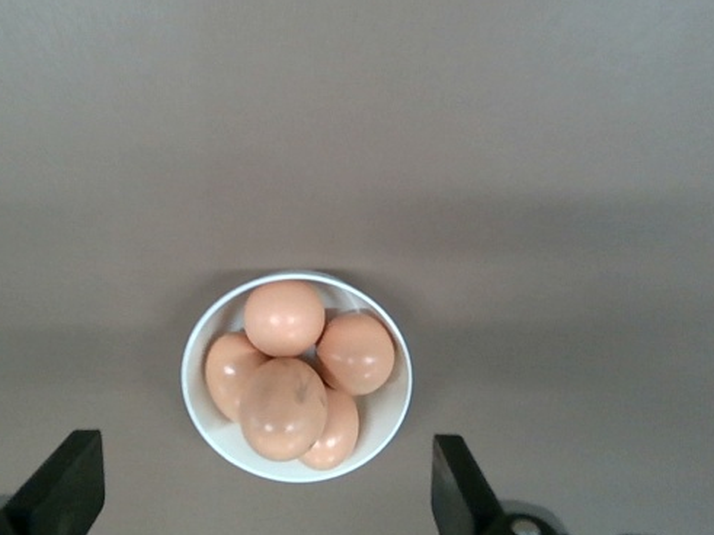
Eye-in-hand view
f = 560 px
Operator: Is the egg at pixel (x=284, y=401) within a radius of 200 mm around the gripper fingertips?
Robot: yes
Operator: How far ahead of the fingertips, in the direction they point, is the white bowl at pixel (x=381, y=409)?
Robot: 13.6 cm
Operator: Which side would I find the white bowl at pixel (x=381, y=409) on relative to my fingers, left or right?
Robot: right
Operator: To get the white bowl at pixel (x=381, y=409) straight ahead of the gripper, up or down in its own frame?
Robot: down
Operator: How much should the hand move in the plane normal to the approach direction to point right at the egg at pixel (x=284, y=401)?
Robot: right: 0.1 cm / down: 2.3 cm
